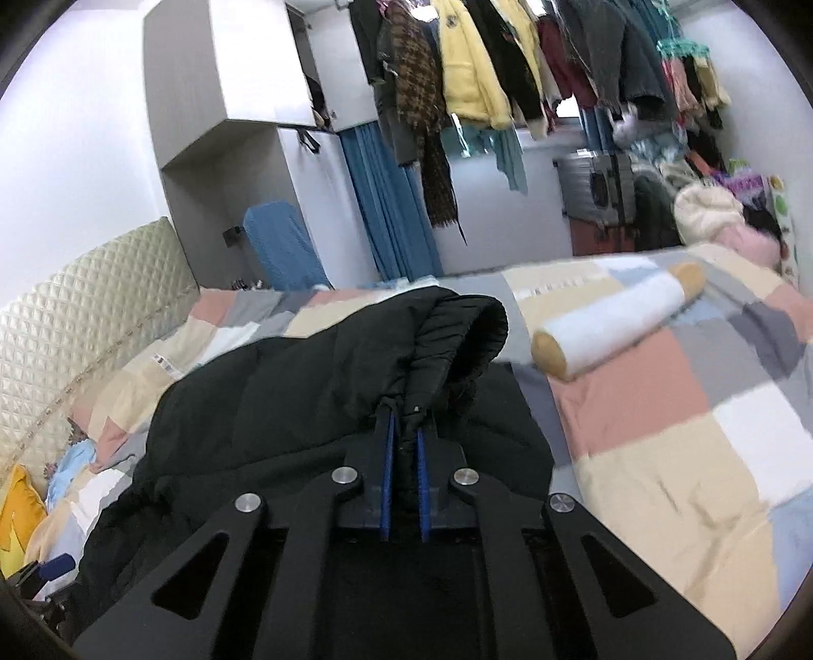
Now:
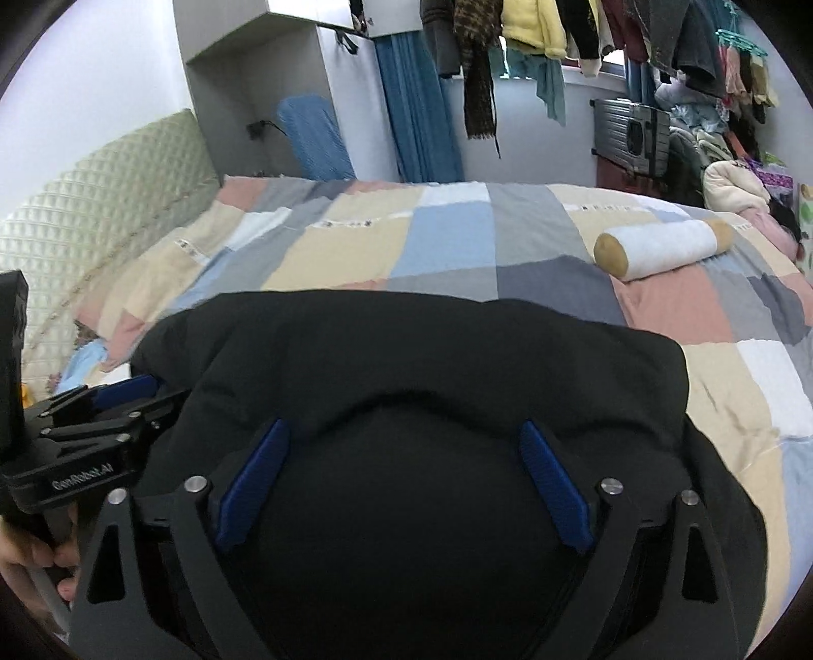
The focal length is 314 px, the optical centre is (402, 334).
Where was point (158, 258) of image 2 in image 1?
[138, 372]
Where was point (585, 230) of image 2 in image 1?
[532, 322]
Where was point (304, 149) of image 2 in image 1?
[271, 260]
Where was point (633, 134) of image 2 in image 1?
[597, 187]
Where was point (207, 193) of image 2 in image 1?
[187, 303]
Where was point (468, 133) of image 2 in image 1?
[432, 223]
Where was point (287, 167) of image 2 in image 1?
[264, 273]
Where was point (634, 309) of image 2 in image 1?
[574, 413]
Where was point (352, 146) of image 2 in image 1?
[323, 250]
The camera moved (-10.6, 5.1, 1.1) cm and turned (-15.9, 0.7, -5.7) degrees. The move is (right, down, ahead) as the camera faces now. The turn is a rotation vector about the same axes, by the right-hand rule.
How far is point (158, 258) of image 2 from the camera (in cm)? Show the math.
Match in image 1: (138, 372)
Lens distortion: too large to triangulate
Depth by eye: about 58.3 cm
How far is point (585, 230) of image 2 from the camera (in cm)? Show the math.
Match in image 1: (532, 322)
Lens distortion: too large to triangulate
Depth by eye: about 47.7 cm
